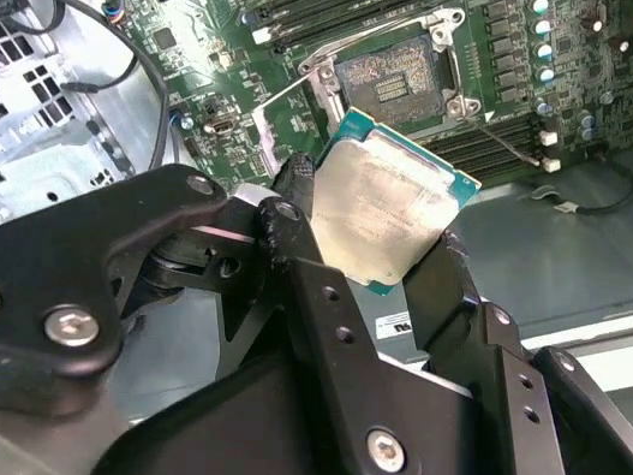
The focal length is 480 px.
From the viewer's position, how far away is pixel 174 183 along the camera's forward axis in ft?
0.328

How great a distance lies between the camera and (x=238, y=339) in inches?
3.97

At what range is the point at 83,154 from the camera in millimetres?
248

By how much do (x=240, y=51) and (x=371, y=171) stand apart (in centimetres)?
19.5

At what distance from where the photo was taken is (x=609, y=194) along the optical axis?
28.7cm

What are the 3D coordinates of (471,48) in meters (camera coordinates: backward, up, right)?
(-0.283, 0.113, 0.093)

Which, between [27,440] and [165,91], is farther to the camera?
[165,91]

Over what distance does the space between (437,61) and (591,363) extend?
0.618 ft

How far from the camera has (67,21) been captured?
302 mm

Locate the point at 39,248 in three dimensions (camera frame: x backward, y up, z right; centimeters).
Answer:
(-7.0, -0.2, -4.0)

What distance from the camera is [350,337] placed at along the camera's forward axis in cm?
8.0

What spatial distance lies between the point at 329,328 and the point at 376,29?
24.5 centimetres

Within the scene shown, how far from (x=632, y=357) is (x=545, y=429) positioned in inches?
6.87

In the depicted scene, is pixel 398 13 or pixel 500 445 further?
pixel 398 13

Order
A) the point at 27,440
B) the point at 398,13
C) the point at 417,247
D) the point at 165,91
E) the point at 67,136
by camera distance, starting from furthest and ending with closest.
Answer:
the point at 165,91 → the point at 398,13 → the point at 67,136 → the point at 417,247 → the point at 27,440

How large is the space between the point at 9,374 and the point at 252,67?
0.890 ft

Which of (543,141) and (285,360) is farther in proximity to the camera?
(543,141)

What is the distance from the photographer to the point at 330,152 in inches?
5.22

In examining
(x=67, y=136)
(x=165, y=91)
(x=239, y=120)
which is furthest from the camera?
(x=239, y=120)

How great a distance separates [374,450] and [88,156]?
9.30 inches

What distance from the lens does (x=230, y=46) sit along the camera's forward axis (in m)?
0.292

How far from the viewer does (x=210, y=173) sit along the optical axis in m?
0.342

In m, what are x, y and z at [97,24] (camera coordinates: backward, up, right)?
(-0.302, 0.132, -0.136)
